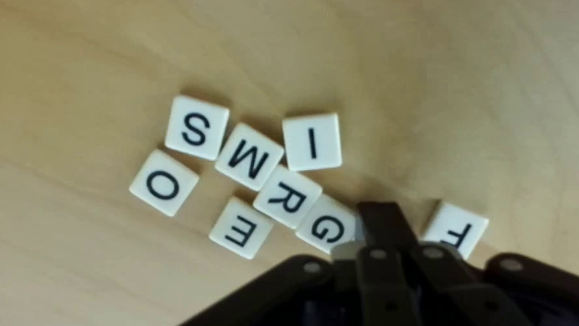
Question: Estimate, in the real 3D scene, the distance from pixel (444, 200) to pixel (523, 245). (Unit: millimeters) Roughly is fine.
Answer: ~36 millimetres

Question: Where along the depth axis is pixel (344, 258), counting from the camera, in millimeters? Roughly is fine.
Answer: ~149 millimetres

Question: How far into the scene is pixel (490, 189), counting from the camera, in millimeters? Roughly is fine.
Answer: ~169 millimetres

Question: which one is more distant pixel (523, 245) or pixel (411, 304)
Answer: Pixel (523, 245)

